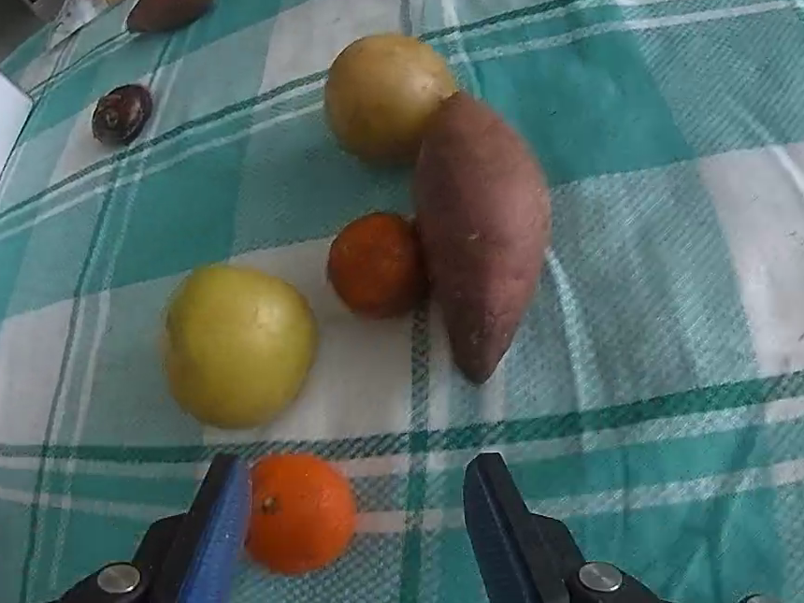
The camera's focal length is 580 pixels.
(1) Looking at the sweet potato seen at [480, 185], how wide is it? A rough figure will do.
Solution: Around 36 mm across.
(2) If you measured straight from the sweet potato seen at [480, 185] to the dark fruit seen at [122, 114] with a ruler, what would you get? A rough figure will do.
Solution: roughly 244 mm
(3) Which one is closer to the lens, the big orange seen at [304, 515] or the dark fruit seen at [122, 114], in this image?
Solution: The big orange is closer.
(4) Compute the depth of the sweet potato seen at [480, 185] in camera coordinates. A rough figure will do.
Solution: Around 149 mm.
